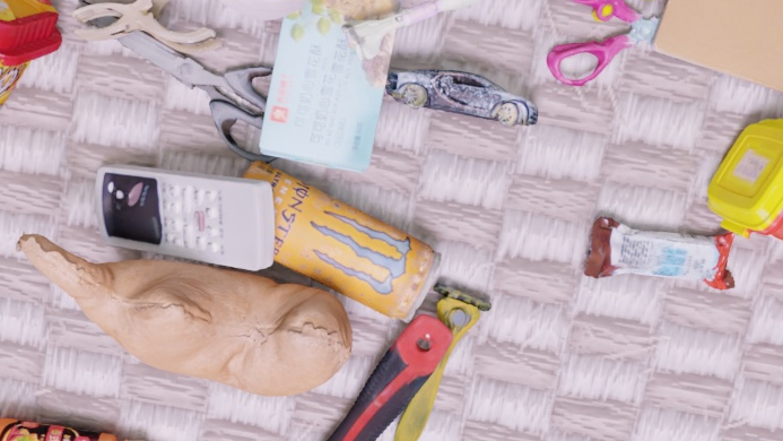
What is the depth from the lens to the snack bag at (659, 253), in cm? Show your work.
Edges: (589, 246), (728, 259)
True size across the line of sight ≈ 9.7 cm
Size in the image = sqrt((728 - 589)^2 + (259 - 246)^2) = 140 px
Focal length ≈ 1040 px
Distance = focal length * true size / size in the image = 1040 * 9.7 / 140 = 72.1 cm
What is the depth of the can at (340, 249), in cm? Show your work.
Edges: (242, 175), (435, 271)
True size across the line of sight ≈ 14.8 cm
Size in the image = sqrt((435 - 242)^2 + (271 - 175)^2) = 216 px
Distance = focal length * true size / size in the image = 1040 * 14.8 / 216 = 71.3 cm
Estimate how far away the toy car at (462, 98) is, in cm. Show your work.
Edges: (387, 80), (537, 109)
True size across the line of sight ≈ 10.3 cm
Size in the image = sqrt((537 - 387)^2 + (109 - 80)^2) = 153 px
Distance = focal length * true size / size in the image = 1040 * 10.3 / 153 = 70.0 cm
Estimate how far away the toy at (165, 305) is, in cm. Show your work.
Edges: (24, 256), (352, 333)
True size across the line of sight ≈ 22.2 cm
Size in the image = sqrt((352 - 24)^2 + (333 - 256)^2) = 337 px
Distance = focal length * true size / size in the image = 1040 * 22.2 / 337 = 68.5 cm
